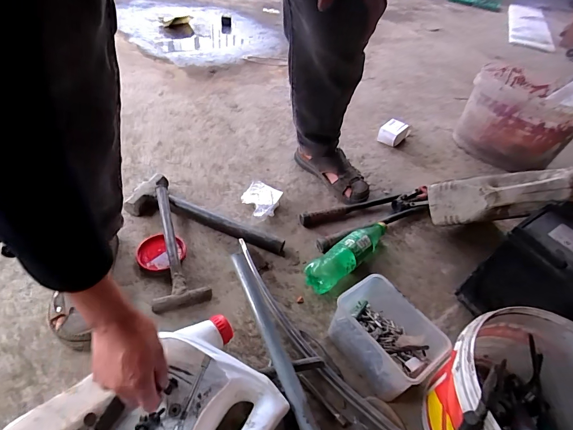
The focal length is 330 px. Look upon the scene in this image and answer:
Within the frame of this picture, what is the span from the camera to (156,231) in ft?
2.40

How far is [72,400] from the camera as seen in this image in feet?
1.43

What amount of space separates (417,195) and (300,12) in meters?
0.56

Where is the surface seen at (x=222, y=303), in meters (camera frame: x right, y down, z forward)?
(-0.121, 0.167, 0.628)

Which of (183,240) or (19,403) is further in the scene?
(183,240)

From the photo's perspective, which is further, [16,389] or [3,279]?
[3,279]

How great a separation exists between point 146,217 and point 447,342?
0.63m

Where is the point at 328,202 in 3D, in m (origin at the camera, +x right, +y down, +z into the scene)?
(0.109, -0.033, 0.860)

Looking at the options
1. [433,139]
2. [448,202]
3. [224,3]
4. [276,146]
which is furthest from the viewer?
[224,3]

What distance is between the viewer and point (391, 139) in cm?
107.5

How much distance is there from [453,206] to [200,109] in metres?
0.82

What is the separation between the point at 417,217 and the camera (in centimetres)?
84.0

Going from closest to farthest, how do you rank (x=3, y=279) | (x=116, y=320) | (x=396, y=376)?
(x=116, y=320) < (x=396, y=376) < (x=3, y=279)

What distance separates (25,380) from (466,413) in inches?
23.53

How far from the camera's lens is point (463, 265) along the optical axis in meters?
0.74

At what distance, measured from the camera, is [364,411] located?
48.7cm

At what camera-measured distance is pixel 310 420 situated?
0.45 m

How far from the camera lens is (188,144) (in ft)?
3.13

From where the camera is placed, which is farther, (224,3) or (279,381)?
(224,3)

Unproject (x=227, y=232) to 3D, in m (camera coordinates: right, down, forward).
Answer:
(-0.130, 0.039, 0.737)

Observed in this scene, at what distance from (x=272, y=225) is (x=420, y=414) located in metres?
0.46

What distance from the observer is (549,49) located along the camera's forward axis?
217.4 centimetres

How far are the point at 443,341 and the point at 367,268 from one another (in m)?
0.23
